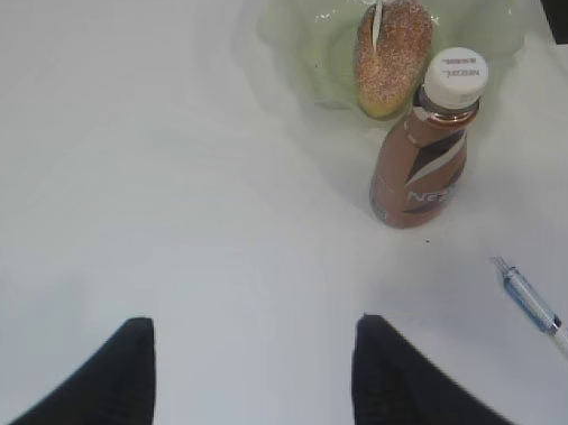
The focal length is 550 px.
The coffee bottle seen at (423, 155) sits 0.35 meters from the camera.
A grasp on the coffee bottle seen at (423, 155) requires a jaw opening of about 0.05 meters.
